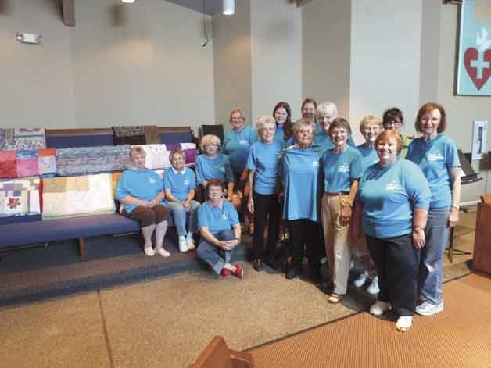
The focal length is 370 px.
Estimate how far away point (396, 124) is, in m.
2.697
